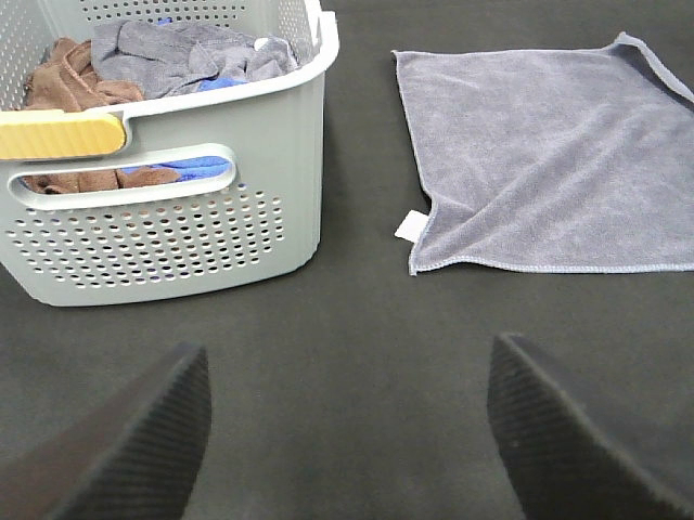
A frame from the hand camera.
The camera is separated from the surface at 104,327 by 0.411 m.
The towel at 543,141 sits 0.548 m from the camera.
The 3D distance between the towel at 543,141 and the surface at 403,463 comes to 0.354 m.
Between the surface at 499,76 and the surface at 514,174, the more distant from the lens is the surface at 499,76.
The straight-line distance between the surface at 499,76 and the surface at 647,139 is 0.171 m.
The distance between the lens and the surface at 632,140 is 0.551 m.
